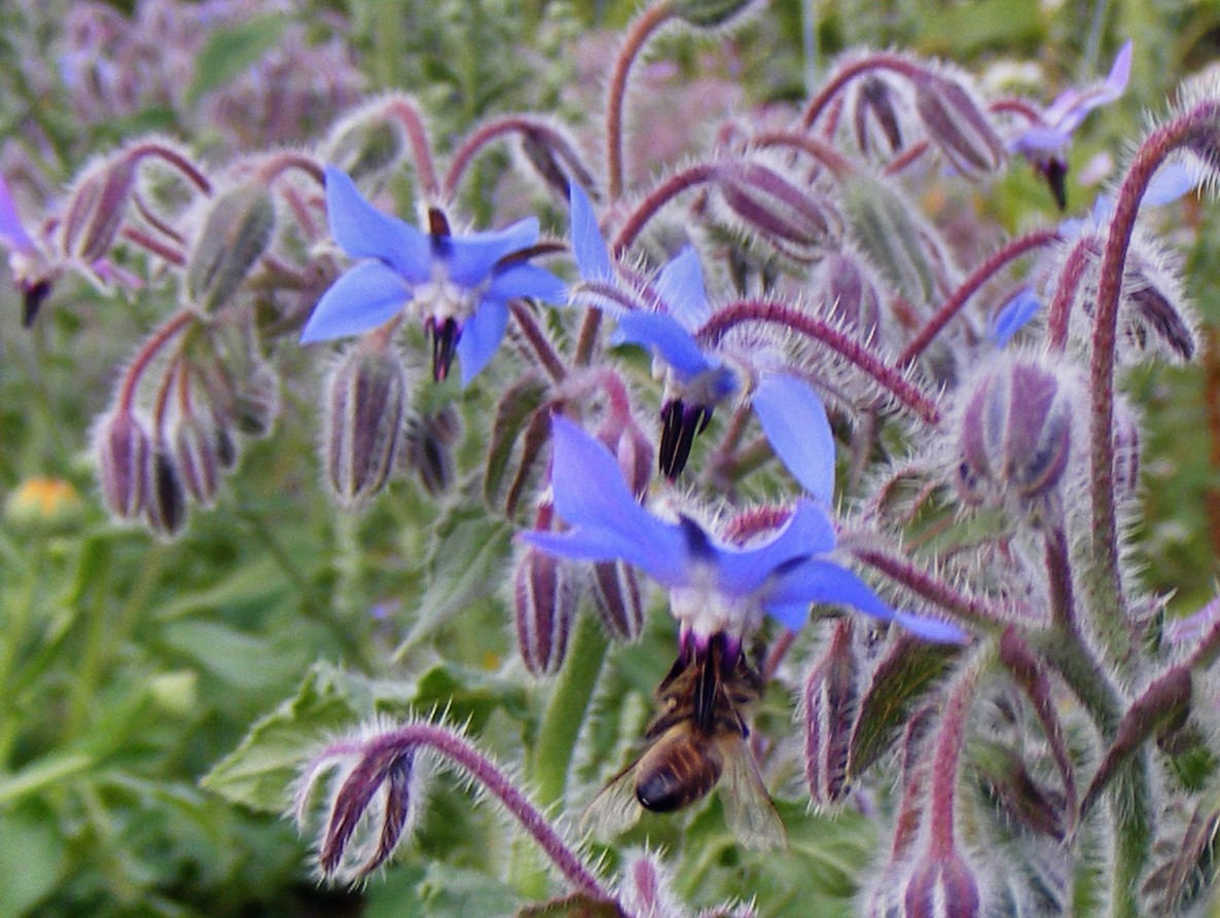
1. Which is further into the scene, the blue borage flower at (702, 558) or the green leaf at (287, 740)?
the green leaf
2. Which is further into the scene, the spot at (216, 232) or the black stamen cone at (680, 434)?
the spot at (216, 232)
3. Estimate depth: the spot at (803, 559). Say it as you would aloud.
eleven centimetres
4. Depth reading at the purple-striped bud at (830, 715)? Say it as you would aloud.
thirteen centimetres
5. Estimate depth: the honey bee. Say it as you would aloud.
twelve centimetres
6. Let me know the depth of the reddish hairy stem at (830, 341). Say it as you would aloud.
thirteen centimetres
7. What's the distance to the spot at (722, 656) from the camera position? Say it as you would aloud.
twelve centimetres
